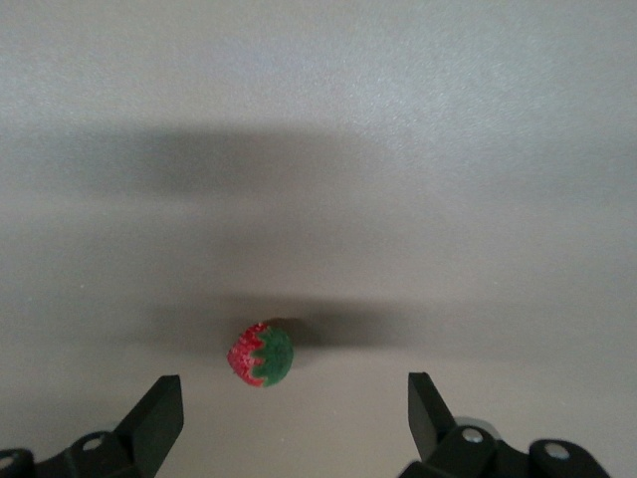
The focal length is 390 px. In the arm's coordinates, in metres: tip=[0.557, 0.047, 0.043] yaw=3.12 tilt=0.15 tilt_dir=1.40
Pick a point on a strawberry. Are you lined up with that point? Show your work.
Strawberry: at (261, 353)
Spot straight below the gripper: (302, 328)
Gap right in the image ≈ -0.020 m
Gap up in the image ≈ -0.002 m
Image right, in the arm's axes = (cos(yaw), sin(yaw)) = (cos(3.12), sin(3.12)) = (-1.000, 0.022)
Image up, in the arm's axes = (-sin(yaw), cos(yaw)) = (-0.022, -1.000)
Move = gap right · image right + gap up · image up = -0.020 · (-1.000, 0.022) + (-0.002) · (-0.022, -1.000) = (0.020, 0.002) m
New position = tip + move = (0.557, 0.047) + (0.020, 0.002) = (0.577, 0.049) m
Length of the move = √(0.020² + 0.002²) = 0.02010 m
Lined up (within 0.02 m)? 0.02010 ≥ 0.02, so no
